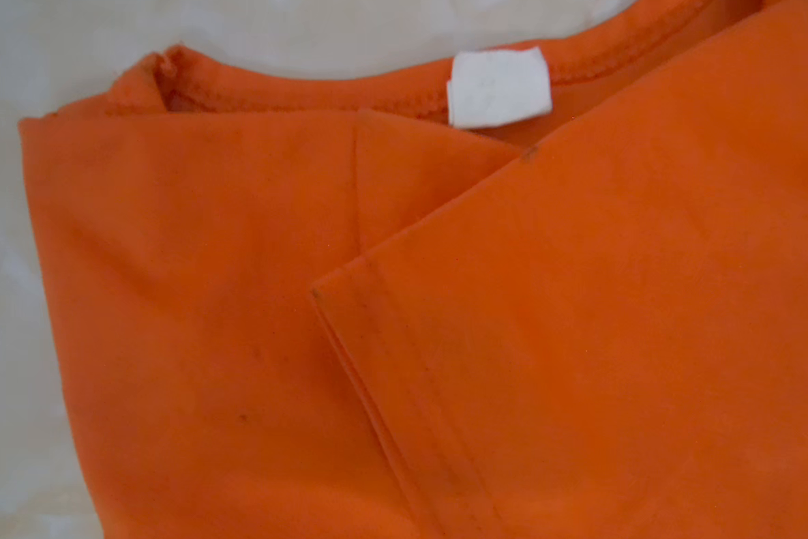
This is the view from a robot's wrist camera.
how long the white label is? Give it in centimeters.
About 2.8 centimeters.
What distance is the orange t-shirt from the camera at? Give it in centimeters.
About 12.8 centimeters.
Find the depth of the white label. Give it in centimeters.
About 12.4 centimeters.
